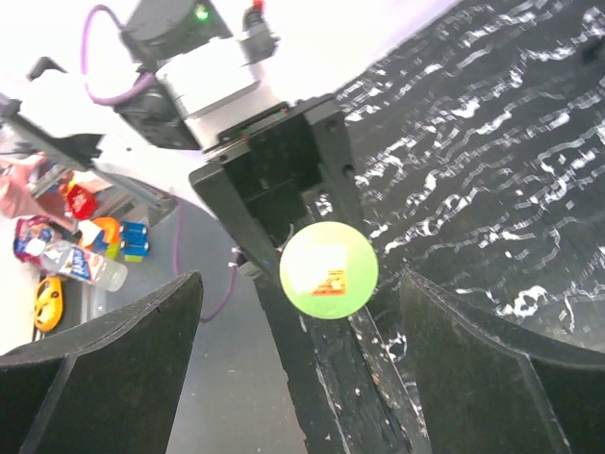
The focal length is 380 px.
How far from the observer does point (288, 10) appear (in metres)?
0.686

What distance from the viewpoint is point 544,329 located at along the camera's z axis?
42.1 centimetres

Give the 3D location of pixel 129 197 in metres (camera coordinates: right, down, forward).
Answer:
(-0.453, -0.077, 0.985)

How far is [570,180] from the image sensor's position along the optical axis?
0.477 metres

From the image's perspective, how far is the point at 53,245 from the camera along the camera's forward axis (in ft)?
2.446

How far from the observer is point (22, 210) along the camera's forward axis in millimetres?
1256

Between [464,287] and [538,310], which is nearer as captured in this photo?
[538,310]

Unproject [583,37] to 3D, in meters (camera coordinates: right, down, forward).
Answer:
(0.417, -0.281, 0.556)

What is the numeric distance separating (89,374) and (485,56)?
2.395ft

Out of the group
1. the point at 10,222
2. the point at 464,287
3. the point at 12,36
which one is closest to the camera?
the point at 464,287

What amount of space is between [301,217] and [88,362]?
237 millimetres

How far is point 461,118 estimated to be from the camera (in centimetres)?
59.9

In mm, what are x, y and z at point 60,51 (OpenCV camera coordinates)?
(-404, -292, 624)

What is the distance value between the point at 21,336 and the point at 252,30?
2.763 meters

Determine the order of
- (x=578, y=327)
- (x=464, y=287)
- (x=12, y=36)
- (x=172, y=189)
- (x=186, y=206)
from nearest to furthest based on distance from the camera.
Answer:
(x=578, y=327) → (x=464, y=287) → (x=172, y=189) → (x=12, y=36) → (x=186, y=206)

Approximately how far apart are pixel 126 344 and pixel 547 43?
0.721 metres

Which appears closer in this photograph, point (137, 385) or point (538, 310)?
point (137, 385)

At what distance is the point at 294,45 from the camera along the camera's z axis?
738mm

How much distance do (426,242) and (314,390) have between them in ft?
0.856

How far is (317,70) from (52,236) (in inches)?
102.62

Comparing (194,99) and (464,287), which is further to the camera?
(464,287)

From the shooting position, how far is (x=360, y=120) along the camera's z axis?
2.325ft

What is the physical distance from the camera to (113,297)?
2.789 ft
